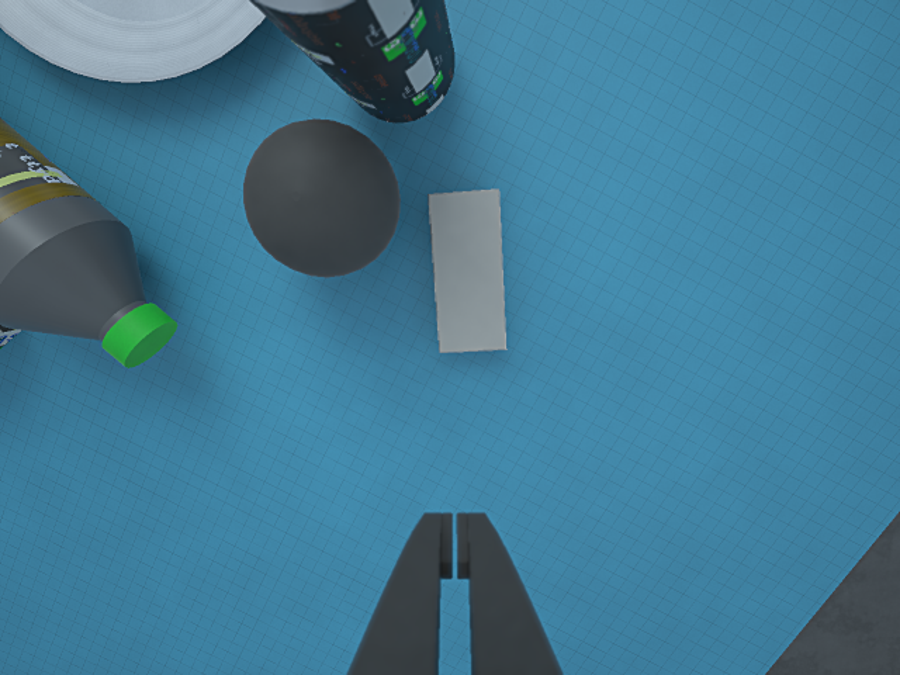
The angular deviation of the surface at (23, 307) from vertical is 54 degrees.
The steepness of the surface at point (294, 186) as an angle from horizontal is 8 degrees.
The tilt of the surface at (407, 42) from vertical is 0 degrees.
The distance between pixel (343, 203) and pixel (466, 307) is 3.2 inches.
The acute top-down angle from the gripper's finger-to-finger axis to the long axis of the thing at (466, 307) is 86 degrees.
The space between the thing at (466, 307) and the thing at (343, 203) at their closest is 0.6 inches.
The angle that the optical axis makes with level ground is 77 degrees.
